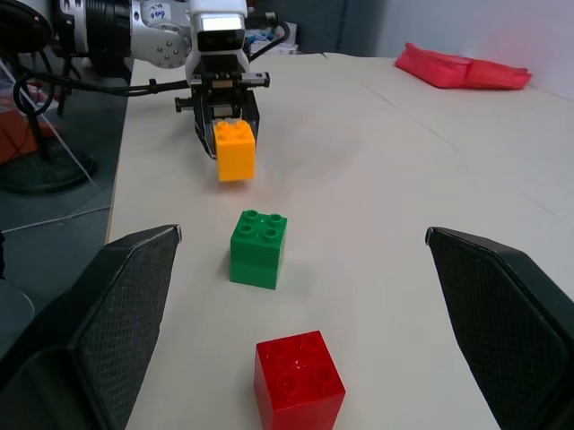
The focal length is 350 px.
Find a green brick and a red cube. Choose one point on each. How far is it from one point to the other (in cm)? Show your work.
Green brick: at (257, 239), depth ≈ 21.8 cm
Red cube: at (300, 390), depth ≈ 14.3 cm
Gap across the image ≈ 6.0 cm
Depth gap = 21.8 − 14.3 = 7.5 cm
Total distance = √(gap across the image² + depth gap²) = √(6.0² + 7.5²) = 9.6 cm
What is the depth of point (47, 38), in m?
0.325
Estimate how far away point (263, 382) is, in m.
0.151
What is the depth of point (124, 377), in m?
0.065
